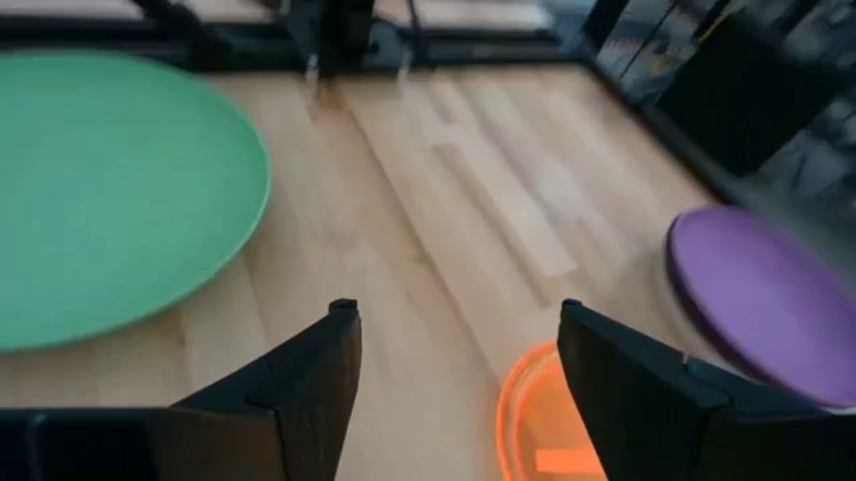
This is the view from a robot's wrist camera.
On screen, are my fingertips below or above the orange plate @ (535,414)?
above
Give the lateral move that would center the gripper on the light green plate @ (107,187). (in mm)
244 mm to the left
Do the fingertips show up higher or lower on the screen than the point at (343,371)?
higher
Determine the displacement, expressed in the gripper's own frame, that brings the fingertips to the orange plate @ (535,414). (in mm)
66 mm to the right, then 161 mm down, then 144 mm forward
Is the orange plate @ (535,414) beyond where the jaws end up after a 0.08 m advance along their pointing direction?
yes
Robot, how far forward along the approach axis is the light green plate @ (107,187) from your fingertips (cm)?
around 21.5 cm
